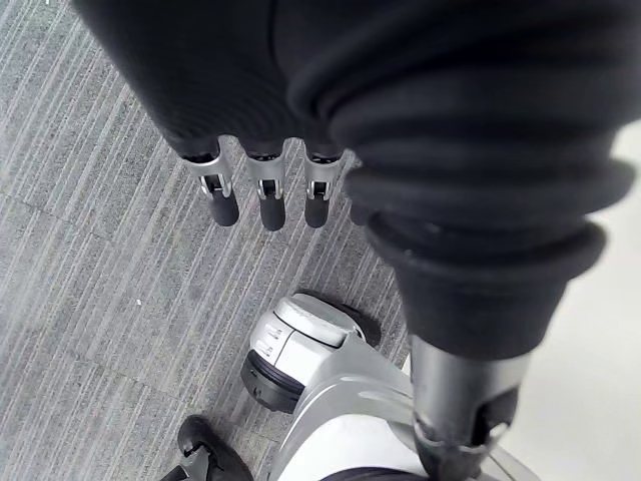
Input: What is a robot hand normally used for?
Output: Gripping and handling objects
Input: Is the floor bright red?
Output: No, it's grey
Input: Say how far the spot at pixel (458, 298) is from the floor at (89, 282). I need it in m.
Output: 0.694
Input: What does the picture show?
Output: A close view of a robot's black hand with metal-jointed fingers, above a grey striped floor with white and black robot parts below.
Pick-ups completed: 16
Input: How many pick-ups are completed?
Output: 16 pick-ups
